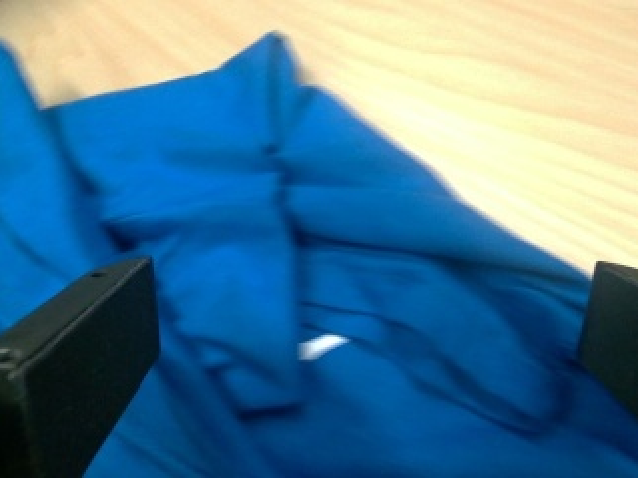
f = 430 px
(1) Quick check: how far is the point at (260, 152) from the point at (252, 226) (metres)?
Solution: Roughly 0.034 m.
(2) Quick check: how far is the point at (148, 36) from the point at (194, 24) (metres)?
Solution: Roughly 0.027 m.
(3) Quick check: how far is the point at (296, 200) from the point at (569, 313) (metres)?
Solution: Roughly 0.086 m.
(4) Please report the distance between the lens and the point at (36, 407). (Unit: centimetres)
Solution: The point at (36, 407) sits about 5.5 cm away.
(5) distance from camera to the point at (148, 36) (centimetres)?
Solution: Roughly 23.8 cm from the viewpoint.
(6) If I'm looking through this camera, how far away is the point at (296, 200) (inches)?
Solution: Estimated at 5.7 in.
